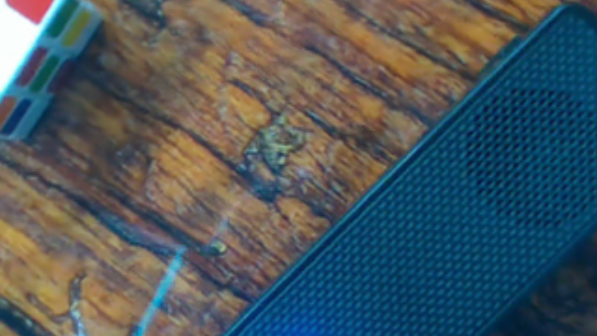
(1) Please tell me the depth of the point at (512,28) as seen from the camera.
Solution: 32.3 centimeters
(2) How do the point at (163,94) and the point at (422,254) compare, which is closer to the camera?
Solution: the point at (422,254)
(3) Does the point at (405,312) or the point at (258,183) sit farther from the camera?
Solution: the point at (258,183)
(4) How far from the camera would you say the point at (375,172) is?
Solution: 32.4 centimeters
(5) How far does the camera sit from the point at (25,256)?
Solution: 32.2 centimeters
